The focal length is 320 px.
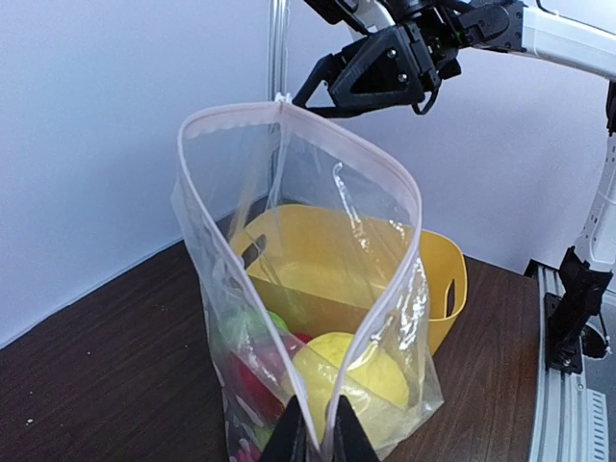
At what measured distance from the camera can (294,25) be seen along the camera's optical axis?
0.700m

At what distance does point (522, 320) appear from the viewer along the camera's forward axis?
47.5 centimetres

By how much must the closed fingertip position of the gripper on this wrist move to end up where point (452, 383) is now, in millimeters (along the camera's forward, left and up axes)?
(279, -178, -134)

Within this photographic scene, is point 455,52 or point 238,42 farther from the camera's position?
point 238,42

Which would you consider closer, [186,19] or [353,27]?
[353,27]

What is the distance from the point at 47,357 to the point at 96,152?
34.3cm

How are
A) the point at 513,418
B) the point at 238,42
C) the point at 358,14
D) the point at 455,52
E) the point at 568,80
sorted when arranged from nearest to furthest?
the point at 358,14
the point at 455,52
the point at 513,418
the point at 568,80
the point at 238,42

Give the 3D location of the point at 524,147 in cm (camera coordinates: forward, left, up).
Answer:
(54.9, -42.4, 19.1)

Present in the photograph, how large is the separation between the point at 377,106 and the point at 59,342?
0.535 meters

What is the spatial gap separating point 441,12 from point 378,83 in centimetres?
13.1

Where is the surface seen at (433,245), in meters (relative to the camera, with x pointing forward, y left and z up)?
(0.480, -0.182, -0.007)

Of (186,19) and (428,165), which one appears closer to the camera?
(186,19)

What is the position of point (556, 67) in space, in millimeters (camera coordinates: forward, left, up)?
(446, -466, 336)

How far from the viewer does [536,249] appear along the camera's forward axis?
2.007 feet

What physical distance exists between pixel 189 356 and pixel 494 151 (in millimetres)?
668

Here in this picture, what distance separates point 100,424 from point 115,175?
1.357 ft

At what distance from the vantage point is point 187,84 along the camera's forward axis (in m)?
0.567

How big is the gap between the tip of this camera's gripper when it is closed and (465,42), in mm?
336

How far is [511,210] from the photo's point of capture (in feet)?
2.009

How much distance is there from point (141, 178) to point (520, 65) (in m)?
0.772

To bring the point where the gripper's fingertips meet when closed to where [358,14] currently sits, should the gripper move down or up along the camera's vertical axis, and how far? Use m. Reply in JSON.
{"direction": "up", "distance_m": 0.248}

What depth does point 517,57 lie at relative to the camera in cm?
48.1

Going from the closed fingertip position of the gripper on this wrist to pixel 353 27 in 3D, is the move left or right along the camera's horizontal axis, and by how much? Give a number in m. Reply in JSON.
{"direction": "right", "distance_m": 0.032}

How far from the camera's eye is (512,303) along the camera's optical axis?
51.2 cm

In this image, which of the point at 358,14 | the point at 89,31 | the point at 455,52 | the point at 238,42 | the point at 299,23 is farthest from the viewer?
the point at 299,23

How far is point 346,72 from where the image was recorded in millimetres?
211

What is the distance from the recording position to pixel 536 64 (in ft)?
1.528
